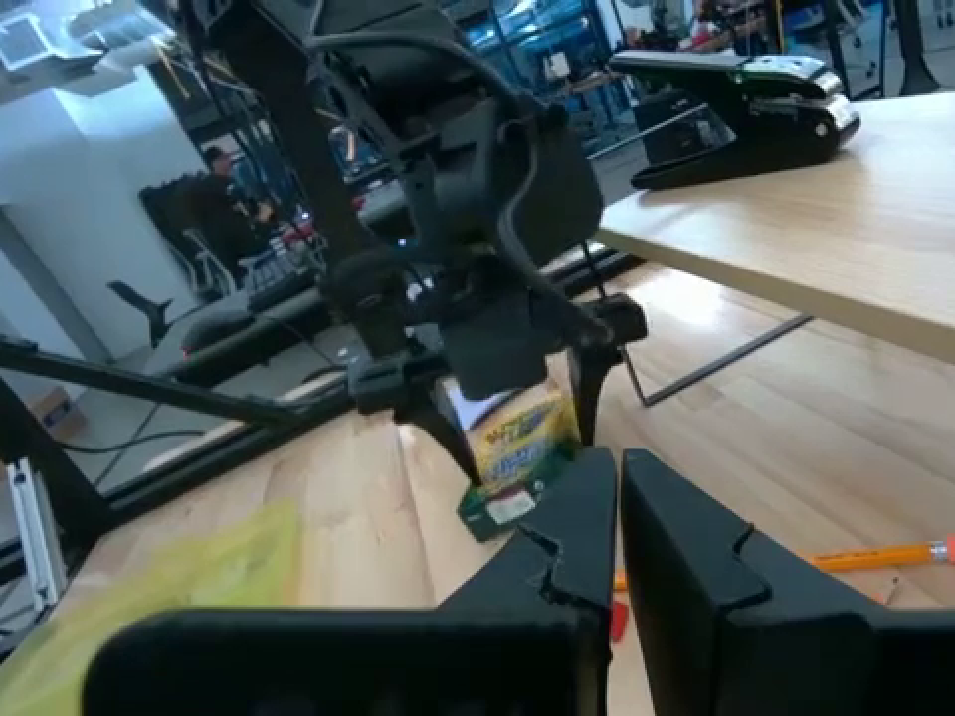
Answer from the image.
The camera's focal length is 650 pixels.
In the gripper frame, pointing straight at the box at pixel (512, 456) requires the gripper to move down.
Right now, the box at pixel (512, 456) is 31.1 cm from the gripper tips.
